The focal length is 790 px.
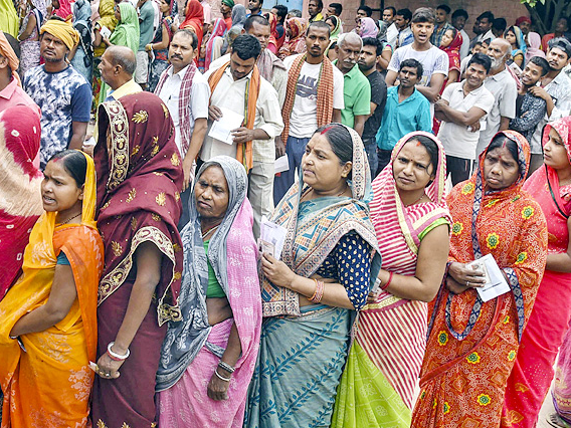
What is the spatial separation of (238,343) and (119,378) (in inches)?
19.3

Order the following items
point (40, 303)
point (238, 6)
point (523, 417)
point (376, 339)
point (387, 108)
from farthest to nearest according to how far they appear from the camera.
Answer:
point (238, 6) → point (387, 108) → point (523, 417) → point (376, 339) → point (40, 303)

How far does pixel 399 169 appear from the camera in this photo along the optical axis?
3491mm

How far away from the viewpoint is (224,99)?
5.64 meters

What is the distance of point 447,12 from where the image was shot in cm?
1146

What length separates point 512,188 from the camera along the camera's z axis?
383 centimetres

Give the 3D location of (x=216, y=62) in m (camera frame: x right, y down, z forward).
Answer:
(-0.52, -1.14, 5.90)

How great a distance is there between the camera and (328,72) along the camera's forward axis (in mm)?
6342

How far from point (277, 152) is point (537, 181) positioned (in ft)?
8.07

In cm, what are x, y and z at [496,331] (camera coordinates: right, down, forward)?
(96, 53, 386)

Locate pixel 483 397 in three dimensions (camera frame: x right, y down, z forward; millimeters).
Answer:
(902, 842, 3884)

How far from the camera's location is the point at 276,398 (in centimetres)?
342

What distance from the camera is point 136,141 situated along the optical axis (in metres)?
3.02

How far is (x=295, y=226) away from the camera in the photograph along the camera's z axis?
11.0 ft

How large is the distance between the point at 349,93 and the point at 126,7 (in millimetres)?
3922

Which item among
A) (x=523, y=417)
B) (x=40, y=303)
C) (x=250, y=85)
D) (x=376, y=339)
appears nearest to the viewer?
(x=40, y=303)

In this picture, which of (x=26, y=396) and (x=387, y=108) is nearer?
(x=26, y=396)

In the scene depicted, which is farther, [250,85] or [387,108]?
[387,108]

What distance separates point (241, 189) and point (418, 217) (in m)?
0.80

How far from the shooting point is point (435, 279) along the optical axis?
11.3 feet

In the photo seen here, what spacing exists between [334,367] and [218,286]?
2.07ft

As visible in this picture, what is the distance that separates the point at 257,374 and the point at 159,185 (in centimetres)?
93
